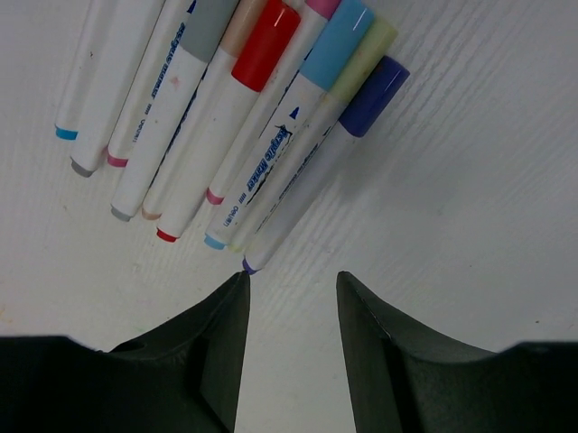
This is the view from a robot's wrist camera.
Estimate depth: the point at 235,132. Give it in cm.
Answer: 14.8
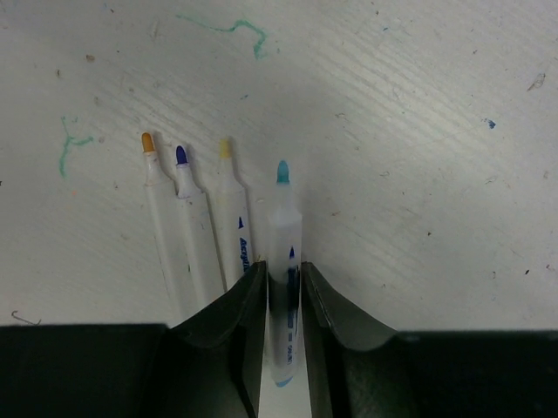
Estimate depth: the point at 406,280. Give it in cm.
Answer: 15.2
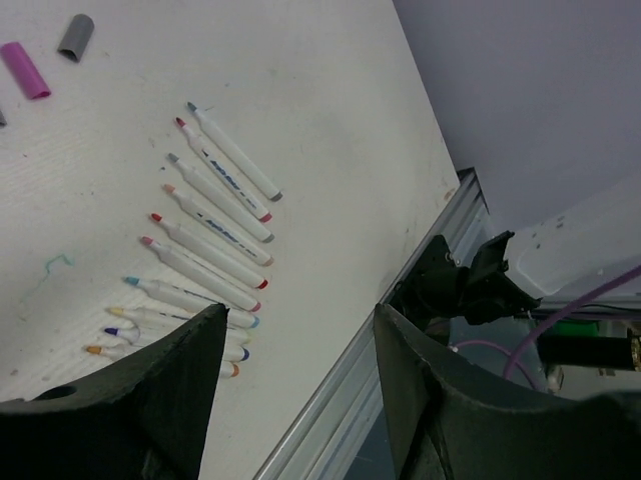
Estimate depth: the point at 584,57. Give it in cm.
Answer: 52.6
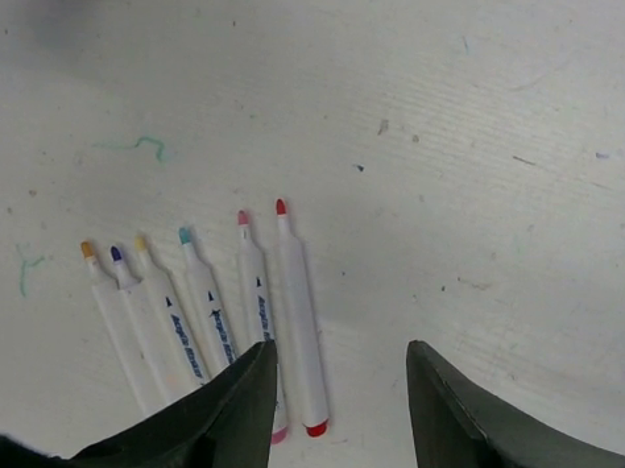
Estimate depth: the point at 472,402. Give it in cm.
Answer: 9.1
